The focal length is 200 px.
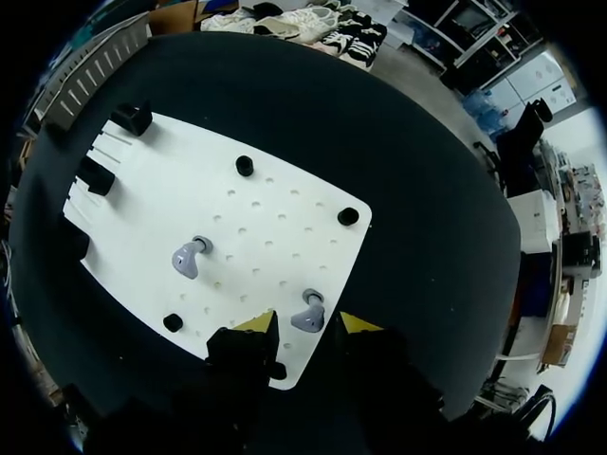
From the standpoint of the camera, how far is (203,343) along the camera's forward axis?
4.49 inches

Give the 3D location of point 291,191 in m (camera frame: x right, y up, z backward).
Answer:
(-0.011, 0.033, -0.138)

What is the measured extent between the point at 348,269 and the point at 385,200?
0.231 feet

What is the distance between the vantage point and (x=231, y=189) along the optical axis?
0.425ft

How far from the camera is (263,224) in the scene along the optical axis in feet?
0.431

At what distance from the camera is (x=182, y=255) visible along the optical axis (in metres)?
0.090

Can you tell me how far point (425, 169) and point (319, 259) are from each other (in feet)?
0.501

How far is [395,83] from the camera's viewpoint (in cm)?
123.0

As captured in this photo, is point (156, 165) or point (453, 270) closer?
point (156, 165)

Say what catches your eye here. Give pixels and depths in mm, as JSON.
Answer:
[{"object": "earbud", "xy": [310, 314], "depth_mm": 102}]

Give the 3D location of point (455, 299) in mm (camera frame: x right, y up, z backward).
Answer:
(164, -68, -170)

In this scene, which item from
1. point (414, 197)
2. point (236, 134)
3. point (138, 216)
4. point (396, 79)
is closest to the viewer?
point (138, 216)

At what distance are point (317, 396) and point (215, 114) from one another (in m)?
0.262

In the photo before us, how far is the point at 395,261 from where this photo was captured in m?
0.157

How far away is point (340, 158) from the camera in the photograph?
0.158m

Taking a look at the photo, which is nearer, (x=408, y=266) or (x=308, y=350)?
(x=308, y=350)

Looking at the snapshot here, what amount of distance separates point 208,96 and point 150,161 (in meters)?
0.085

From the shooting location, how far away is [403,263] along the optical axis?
0.159 metres
